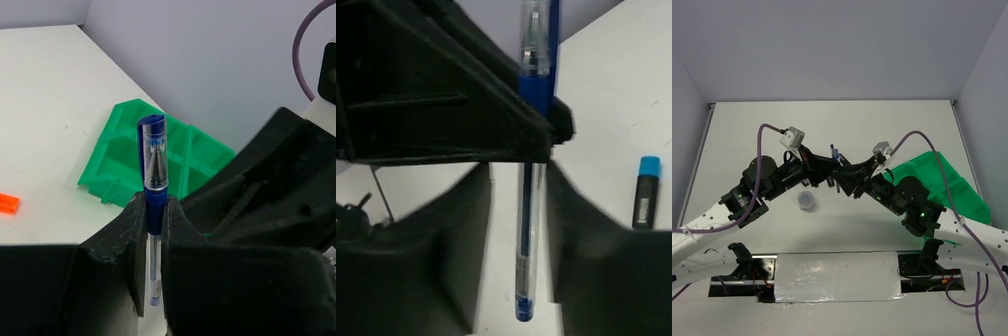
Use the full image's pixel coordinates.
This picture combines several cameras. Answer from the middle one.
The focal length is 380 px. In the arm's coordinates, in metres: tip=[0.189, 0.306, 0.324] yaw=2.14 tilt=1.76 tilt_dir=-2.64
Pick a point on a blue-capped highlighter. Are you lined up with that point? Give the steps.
Blue-capped highlighter: at (646, 192)
Where the gripper would land if it went straight down: (517, 168)
Error right in the picture ≈ 0.050 m
Error up in the picture ≈ 0.202 m (as if seen from straight overhead; perspective puts the point's pixel below the landing spot)
Picture right, in the arm's axes = (cos(yaw), sin(yaw)) = (cos(2.14), sin(2.14)) = (-0.539, 0.842)
Picture up, in the arm's axes = (-sin(yaw), cos(yaw)) = (-0.842, -0.539)
Move = error right × picture right + error up × picture up = 0.050 × (-0.539, 0.842) + 0.202 × (-0.842, -0.539) = (-0.197, -0.067) m
Goal = tip + move = (0.189, 0.306) + (-0.197, -0.067) = (-0.008, 0.239) m
Distance to move = √((-0.197)² + (-0.067)²) = 0.208 m
Lined up (within 0.02 m)? 0.208 ≥ 0.02, so no
